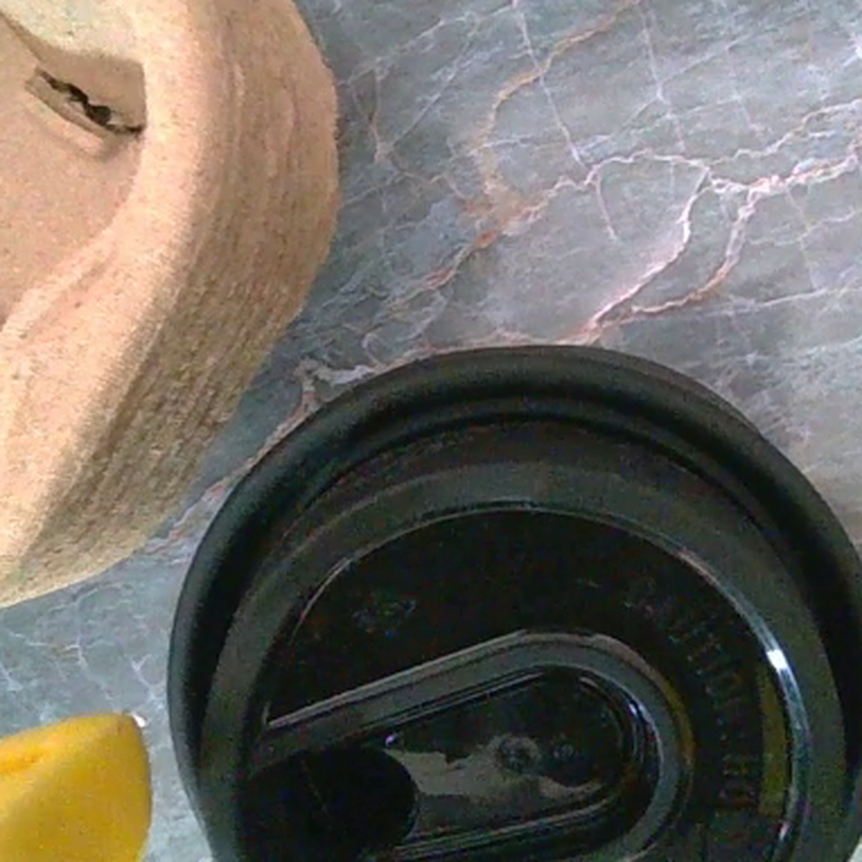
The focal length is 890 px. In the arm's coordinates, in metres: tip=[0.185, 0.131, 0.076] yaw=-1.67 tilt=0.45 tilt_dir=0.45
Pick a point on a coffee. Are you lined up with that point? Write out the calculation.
Coffee: pixel (531, 680)
Going straight down, the gripper lands at: (518, 733)
Gap right in the picture ≈ 0.002 m
Gap up in the picture ≈ 0.006 m
Picture right, in the arm's axes = (cos(yaw), sin(yaw)) = (cos(-1.67), sin(-1.67)) = (-0.099, -0.995)
Picture up, in the arm's axes = (-sin(yaw), cos(yaw)) = (0.995, -0.099)
Move = gap right × picture right + gap up × picture up = 0.002 × (-0.099, -0.995) + 0.006 × (0.995, -0.099) = (0.006, -0.003) m
New position = tip + move = (0.185, 0.131) + (0.006, -0.003) = (0.191, 0.128) m
Length of the move = √(0.006² + (-0.003)²) = 0.007 m
Lined up (within 0.02 m)? 0.007 < 0.02, so yes
